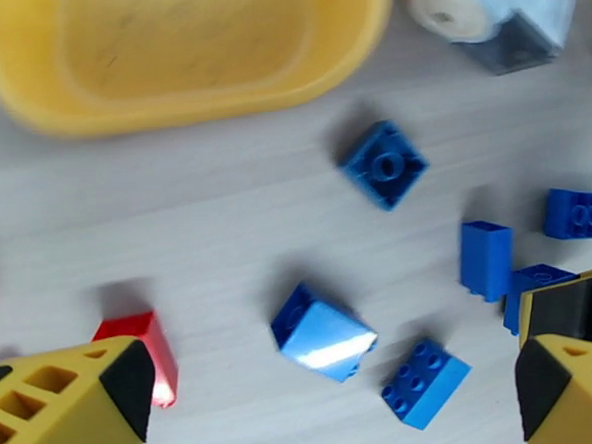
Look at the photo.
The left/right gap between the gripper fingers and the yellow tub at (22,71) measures 12.4 centimeters left.
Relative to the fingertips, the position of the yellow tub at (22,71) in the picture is higher.
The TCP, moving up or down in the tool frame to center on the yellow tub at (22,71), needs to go 5.6 centimeters up.
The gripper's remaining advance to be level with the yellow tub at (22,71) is 8.4 centimeters.
